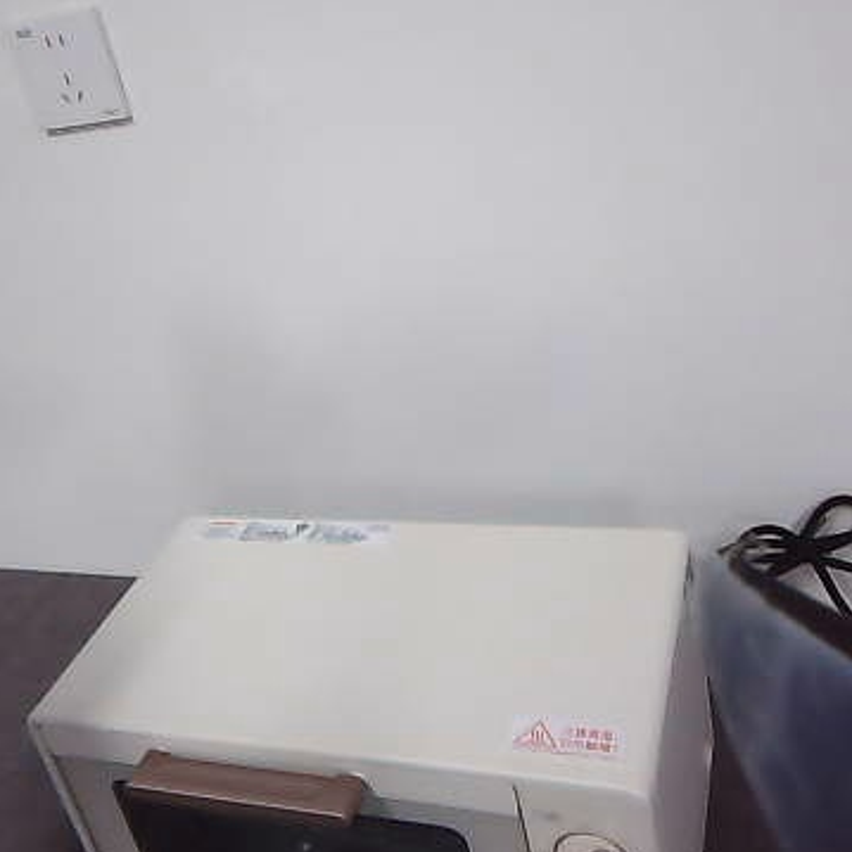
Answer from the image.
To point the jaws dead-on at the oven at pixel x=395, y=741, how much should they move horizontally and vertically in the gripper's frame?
Slide 0.028 metres to the right and 0.306 metres down.
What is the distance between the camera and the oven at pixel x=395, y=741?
I'd say 0.551 metres.
